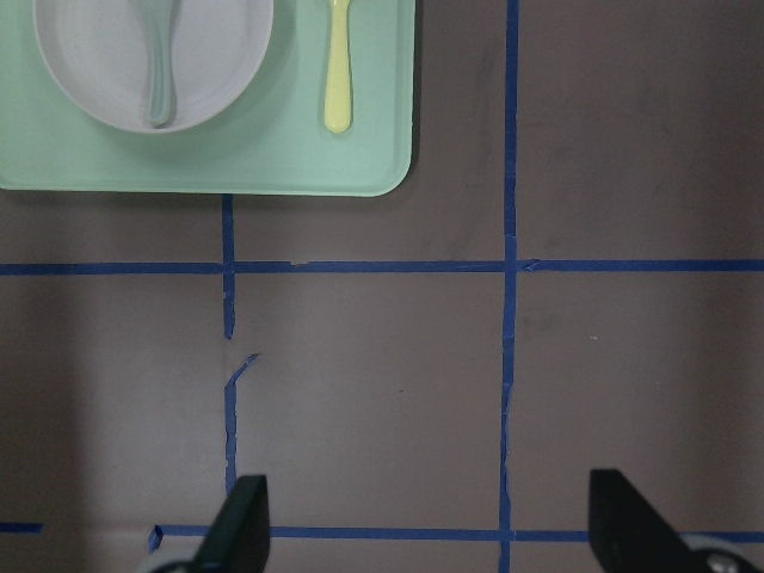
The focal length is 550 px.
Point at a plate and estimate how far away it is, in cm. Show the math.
Location: (233, 71)
Endpoints: (45, 66), (259, 66)
Span in pixels = 259 − 45 = 214 px
Actual span ≈ 17.4 cm
Distance = focal length × actual span ÷ span in pixels = 550 × 17.4 ÷ 214 = 44.7 cm
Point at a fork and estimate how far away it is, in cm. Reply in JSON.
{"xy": [340, 71], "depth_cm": 46.4}
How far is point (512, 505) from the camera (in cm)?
48.0
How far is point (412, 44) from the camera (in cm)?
46.0
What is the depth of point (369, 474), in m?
0.48
